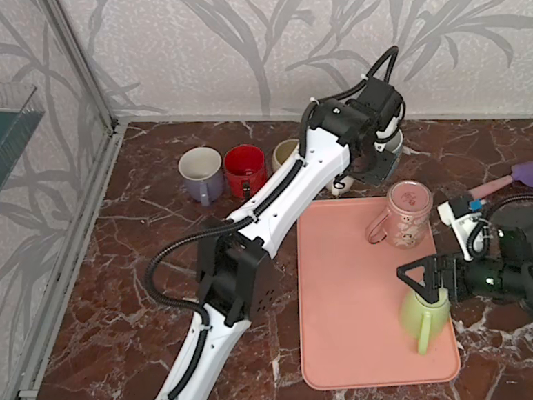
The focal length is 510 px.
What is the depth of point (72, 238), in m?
1.08
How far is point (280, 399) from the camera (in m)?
0.83
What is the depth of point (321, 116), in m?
0.69
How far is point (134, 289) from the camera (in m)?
0.96
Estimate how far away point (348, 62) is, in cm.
116.8
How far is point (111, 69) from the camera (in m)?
1.16
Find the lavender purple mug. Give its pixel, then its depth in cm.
(200, 167), 106.1 cm
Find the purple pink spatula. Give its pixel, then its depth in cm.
(532, 174), 114.0 cm
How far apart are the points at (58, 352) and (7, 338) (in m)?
0.11
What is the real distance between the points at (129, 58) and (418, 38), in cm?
64.7
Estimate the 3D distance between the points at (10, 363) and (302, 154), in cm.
69.7
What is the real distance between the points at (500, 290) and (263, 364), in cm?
42.4
